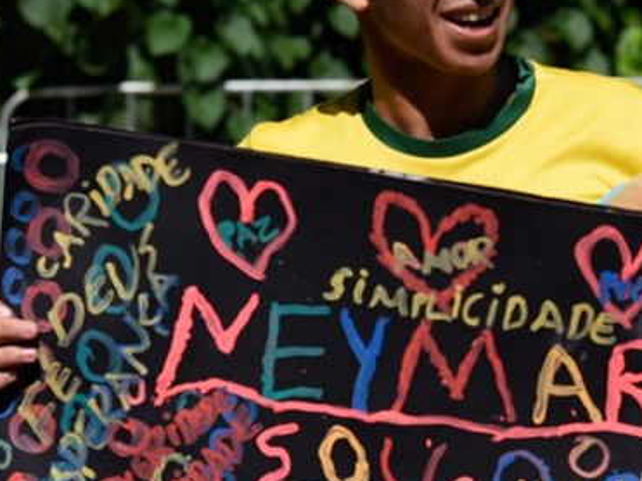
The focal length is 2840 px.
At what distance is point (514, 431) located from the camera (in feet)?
10.0

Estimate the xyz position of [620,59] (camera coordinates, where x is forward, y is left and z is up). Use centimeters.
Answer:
(1070, -113, 68)

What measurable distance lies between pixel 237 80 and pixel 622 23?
216 centimetres

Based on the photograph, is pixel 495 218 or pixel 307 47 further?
pixel 307 47

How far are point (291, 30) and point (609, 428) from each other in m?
6.57

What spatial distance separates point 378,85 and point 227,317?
370mm

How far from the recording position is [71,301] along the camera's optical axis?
311 centimetres

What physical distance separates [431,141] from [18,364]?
536 millimetres

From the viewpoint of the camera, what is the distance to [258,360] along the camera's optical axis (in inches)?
122

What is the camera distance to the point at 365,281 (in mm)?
3068

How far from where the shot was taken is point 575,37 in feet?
32.2

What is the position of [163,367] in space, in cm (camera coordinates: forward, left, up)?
(311, 17, -14)

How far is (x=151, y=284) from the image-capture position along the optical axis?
3.11 meters

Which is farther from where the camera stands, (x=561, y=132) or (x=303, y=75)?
(x=303, y=75)

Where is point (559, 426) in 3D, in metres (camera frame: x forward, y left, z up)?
(3.05, -0.26, -0.20)

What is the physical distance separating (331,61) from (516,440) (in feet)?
21.8

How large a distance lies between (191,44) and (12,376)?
20.2 feet

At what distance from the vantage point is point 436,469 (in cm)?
306

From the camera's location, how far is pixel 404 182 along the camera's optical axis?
118 inches

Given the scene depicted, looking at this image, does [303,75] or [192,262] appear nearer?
[192,262]

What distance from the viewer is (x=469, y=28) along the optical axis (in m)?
3.15
